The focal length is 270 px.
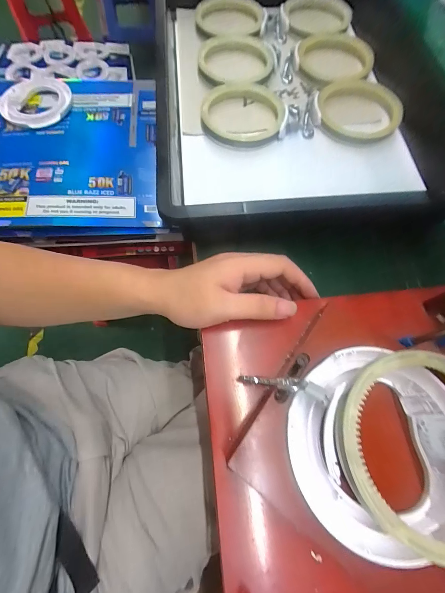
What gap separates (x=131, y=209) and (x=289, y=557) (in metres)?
0.493

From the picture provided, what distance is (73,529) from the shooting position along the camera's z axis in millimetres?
309

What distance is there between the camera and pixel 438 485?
18.6cm

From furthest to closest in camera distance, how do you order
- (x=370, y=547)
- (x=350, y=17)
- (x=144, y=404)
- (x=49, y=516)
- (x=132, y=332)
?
(x=132, y=332), (x=350, y=17), (x=144, y=404), (x=49, y=516), (x=370, y=547)

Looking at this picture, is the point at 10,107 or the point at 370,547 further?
the point at 10,107

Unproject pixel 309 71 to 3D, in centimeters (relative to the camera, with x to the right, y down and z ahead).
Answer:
(14.4, -37.3, 44.9)

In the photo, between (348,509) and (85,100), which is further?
(85,100)

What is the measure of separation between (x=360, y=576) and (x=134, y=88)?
78.2 cm

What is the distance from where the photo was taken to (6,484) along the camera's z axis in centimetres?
26.9

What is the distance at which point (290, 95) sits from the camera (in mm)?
443

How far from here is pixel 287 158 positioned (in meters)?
0.409

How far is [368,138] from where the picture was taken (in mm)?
404

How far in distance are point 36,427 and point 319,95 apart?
62.0 cm

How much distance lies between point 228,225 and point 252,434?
202 mm

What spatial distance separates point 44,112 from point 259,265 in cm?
56.1

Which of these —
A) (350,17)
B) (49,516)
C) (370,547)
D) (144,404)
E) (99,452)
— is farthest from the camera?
(350,17)

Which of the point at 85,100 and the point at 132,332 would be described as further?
the point at 132,332

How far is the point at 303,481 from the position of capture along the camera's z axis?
7.26 inches

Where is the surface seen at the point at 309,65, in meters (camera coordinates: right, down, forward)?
(0.145, -0.384, 0.450)

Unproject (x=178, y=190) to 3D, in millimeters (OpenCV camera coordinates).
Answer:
(-53, -128, 328)

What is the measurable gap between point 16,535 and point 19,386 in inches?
7.60

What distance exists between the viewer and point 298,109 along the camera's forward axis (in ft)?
1.355

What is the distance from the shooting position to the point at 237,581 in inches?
8.05
